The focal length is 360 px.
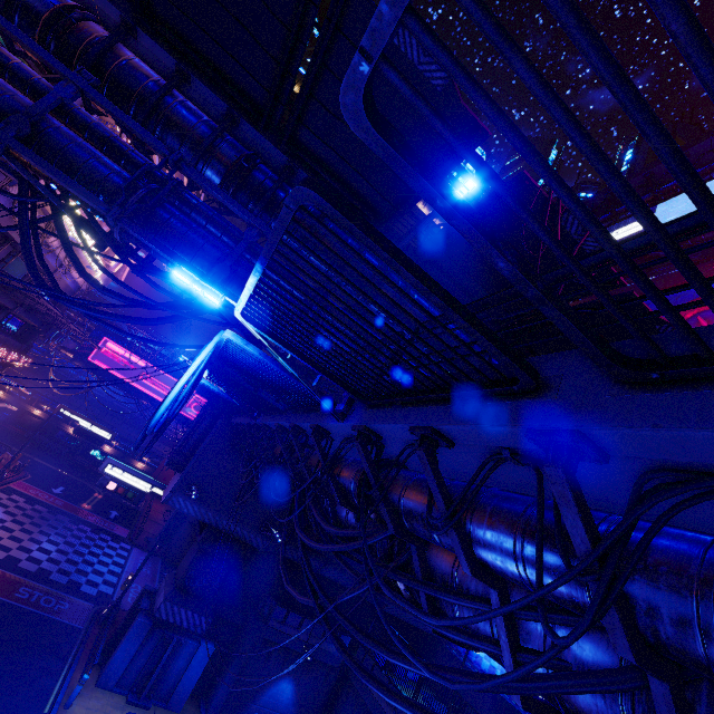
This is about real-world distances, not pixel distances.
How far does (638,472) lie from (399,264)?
2.25 m

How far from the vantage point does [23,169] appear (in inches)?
314

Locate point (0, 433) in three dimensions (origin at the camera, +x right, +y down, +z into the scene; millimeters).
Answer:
(-42496, 9111, 42562)

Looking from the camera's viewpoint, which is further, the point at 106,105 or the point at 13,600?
the point at 13,600

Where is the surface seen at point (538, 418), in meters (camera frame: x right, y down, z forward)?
(1.30, 0.45, 2.57)

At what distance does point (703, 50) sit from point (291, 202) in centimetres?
184

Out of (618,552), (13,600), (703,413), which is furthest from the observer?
(13,600)

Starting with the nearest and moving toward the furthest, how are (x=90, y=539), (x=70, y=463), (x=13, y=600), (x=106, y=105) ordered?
(x=106, y=105), (x=13, y=600), (x=90, y=539), (x=70, y=463)

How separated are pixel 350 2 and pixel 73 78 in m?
6.62

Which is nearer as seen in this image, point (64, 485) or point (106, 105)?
point (106, 105)

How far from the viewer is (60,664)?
15.8 metres

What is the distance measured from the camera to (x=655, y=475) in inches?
91.5

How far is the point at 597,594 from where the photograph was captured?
2.19 metres

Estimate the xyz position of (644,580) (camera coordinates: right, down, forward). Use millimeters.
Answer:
(1949, 1517, 2422)

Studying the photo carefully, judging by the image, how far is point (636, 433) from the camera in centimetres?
202

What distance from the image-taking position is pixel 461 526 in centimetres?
374

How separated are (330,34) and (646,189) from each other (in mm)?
36683

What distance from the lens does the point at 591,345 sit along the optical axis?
201 centimetres

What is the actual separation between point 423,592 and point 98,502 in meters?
45.4

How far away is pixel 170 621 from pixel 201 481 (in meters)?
6.65

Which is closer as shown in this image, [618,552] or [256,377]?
[618,552]

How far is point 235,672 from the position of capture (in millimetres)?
17734

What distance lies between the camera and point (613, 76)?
1074 mm
